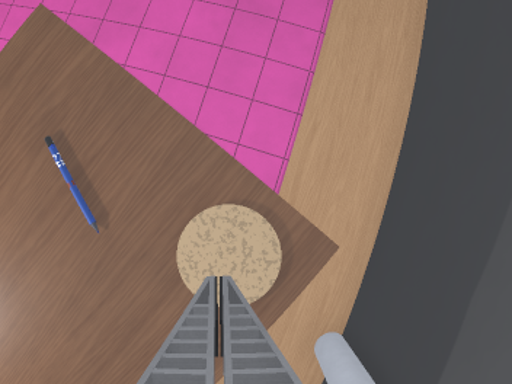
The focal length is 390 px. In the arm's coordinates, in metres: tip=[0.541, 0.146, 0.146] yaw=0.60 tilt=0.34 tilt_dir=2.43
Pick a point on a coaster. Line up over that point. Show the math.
Coaster: at (230, 250)
Going straight down, the gripper lands at: (238, 246)
Error right in the image: about -0.006 m
Error up in the image: about -0.004 m
Image right, in the arm's axes = (cos(yaw), sin(yaw)) = (cos(0.60), sin(0.60)) = (0.825, 0.565)
Image up, in the arm's axes = (-sin(yaw), cos(yaw)) = (-0.565, 0.825)
Move = error right * image right + error up * image up = -0.006 * (0.825, 0.565) + (-0.004) * (-0.565, 0.825) = (-0.003, -0.007) m
Target = tip + move = (0.541, 0.146) + (-0.003, -0.007) = (0.538, 0.139) m
Distance to move = sqrt((-0.003)^2 + (-0.007)^2) = 0.008 m
Lined up already (within 0.02 m)? 0.008 < 0.02, so yes
